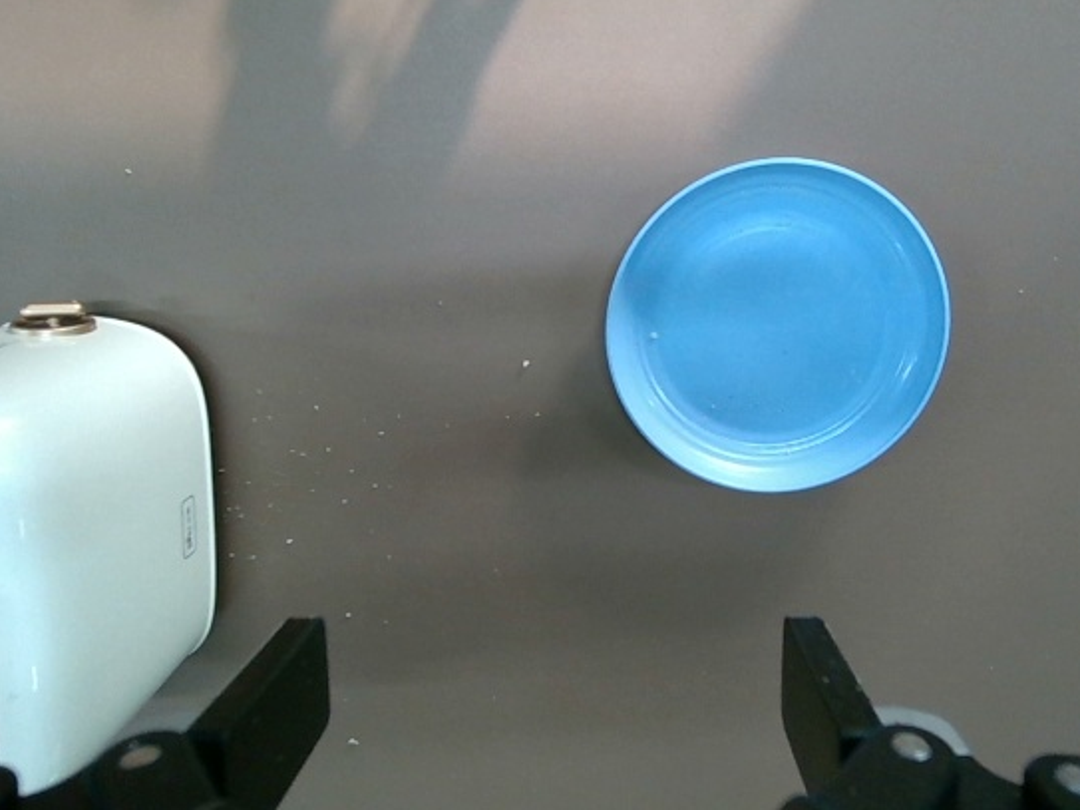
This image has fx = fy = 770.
Prompt: Which way should I slide the picture under the crop box to centre the white toaster @ (90, 550), left or right? Format: JSON
Response: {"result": "right"}

Prompt: If the image were rotated by two quarter turns, would the white toaster @ (90, 550) sit on the left or right? Format: JSON
Response: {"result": "right"}

